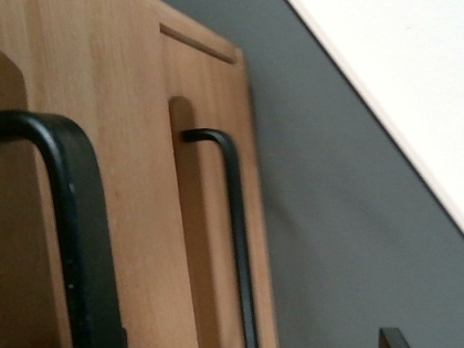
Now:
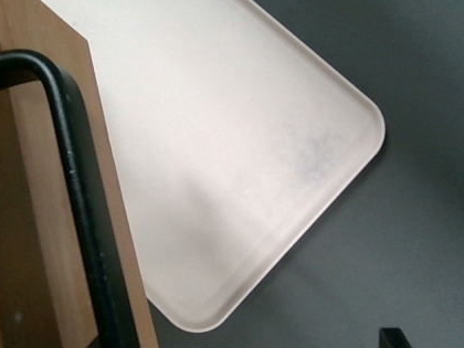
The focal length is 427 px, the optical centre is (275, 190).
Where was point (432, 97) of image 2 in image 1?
out of view
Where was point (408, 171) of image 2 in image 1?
out of view
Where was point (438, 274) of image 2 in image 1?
out of view
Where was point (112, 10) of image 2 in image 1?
out of view
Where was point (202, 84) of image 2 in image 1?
out of view
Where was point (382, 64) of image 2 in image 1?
out of view
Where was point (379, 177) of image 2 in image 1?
out of view
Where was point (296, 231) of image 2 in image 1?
out of view
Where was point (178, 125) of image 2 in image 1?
out of view
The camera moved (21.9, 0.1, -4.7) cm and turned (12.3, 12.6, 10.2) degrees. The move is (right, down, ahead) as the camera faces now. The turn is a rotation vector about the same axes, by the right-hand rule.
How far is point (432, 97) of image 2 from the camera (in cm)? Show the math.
In image 1: out of view, so can't triangulate
Depth ≈ 38.8 cm
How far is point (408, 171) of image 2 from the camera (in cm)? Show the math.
In image 1: out of view, so can't triangulate
Depth ≈ 38.5 cm
